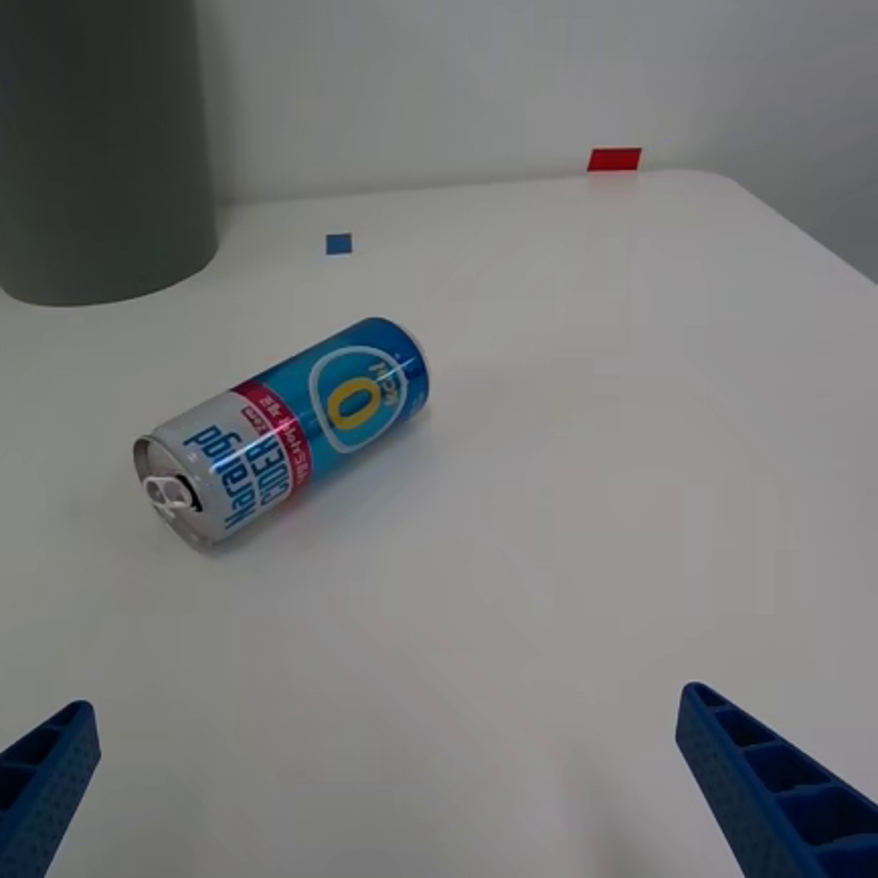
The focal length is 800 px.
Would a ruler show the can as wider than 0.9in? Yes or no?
Yes.
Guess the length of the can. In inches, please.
Maybe 5.4in.
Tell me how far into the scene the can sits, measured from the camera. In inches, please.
I'd estimate 12.9in.
